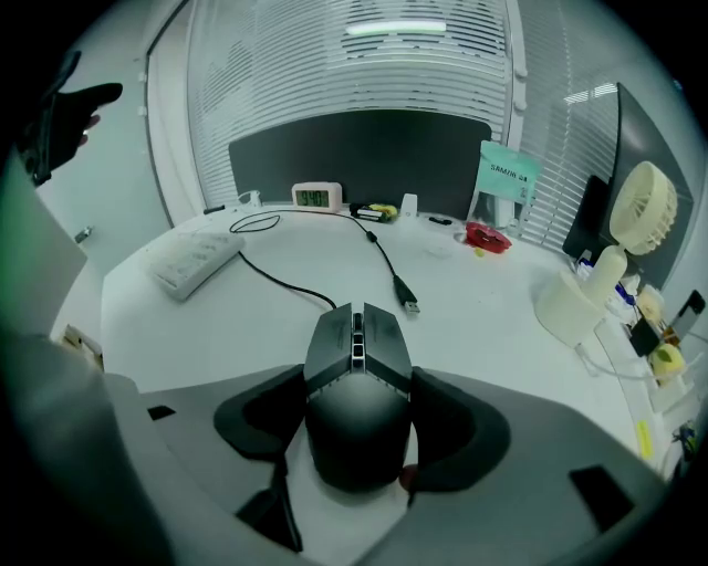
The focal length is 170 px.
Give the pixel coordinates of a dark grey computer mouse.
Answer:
(356, 344)

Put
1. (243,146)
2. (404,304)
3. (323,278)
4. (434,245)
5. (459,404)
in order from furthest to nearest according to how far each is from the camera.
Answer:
(243,146)
(434,245)
(323,278)
(404,304)
(459,404)

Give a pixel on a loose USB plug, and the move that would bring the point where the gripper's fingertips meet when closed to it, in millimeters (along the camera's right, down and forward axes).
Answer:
(405,297), offset (57, -39, 59)

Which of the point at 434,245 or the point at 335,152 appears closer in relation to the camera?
the point at 434,245

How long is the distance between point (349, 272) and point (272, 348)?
0.418 feet

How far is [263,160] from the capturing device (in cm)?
42.6

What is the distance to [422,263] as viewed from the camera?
233 mm

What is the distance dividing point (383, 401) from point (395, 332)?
4.6cm

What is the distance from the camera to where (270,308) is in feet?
0.549

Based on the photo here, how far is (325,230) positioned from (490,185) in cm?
38.2

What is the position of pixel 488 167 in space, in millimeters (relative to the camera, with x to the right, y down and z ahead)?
(286, -253, 260)

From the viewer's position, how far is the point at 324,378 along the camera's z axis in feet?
0.282

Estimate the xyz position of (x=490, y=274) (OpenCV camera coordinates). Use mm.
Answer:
(205, -15, 214)

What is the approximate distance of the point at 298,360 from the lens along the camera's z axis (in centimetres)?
12.4

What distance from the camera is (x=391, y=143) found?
31.4 cm

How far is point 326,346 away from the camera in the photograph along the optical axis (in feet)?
0.332

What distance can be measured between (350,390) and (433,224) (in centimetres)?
38.6

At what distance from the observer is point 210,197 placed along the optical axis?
0.659 meters

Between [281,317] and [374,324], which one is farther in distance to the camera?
[281,317]
